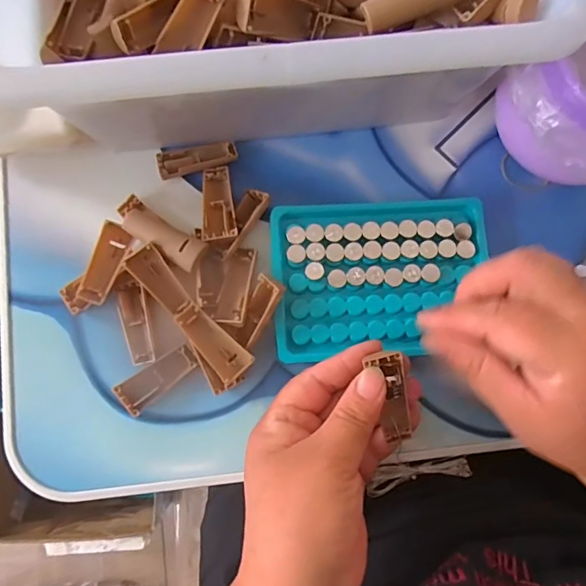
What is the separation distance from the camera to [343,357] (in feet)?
0.863

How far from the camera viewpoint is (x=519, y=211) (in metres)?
0.317

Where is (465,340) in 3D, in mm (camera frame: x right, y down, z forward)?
(83, 23, 229)

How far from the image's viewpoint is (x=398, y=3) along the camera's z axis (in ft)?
0.767

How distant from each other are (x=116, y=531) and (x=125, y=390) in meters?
0.486

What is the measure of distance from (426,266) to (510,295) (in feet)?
0.237

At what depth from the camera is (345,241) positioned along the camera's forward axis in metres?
0.293

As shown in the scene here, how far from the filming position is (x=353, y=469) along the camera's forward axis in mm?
229

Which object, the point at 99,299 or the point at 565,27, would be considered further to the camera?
the point at 99,299

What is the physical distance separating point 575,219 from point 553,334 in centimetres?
14.7

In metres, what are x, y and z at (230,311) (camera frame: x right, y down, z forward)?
(-0.038, 0.011, 0.289)

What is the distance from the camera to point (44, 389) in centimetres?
28.9

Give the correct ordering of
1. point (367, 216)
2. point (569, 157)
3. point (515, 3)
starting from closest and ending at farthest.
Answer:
point (515, 3) → point (569, 157) → point (367, 216)

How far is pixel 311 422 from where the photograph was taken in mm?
253

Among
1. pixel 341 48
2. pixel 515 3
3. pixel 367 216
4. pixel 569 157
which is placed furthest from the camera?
pixel 367 216

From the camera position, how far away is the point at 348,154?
1.044 feet

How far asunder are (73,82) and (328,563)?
233mm

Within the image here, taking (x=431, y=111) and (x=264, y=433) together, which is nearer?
(x=264, y=433)

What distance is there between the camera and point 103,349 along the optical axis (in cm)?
29.2

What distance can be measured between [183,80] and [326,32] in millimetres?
93

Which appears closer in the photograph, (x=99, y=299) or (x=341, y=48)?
(x=341, y=48)

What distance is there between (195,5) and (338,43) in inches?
3.03

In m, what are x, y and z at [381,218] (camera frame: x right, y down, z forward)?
(0.057, -0.048, 0.309)
